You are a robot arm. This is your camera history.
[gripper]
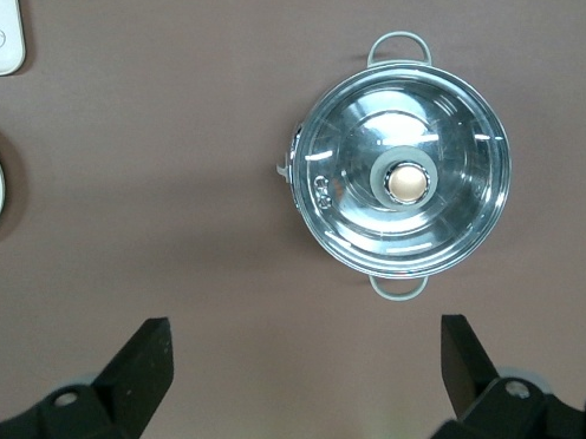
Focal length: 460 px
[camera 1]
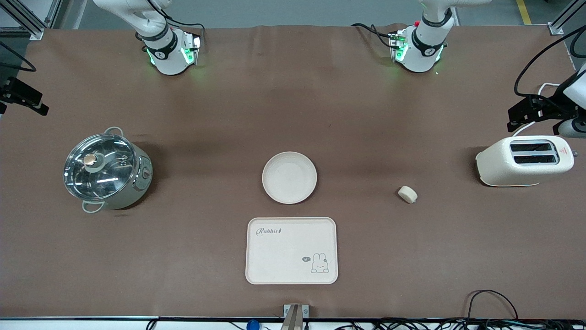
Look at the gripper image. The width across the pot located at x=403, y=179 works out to 241 millimetres.
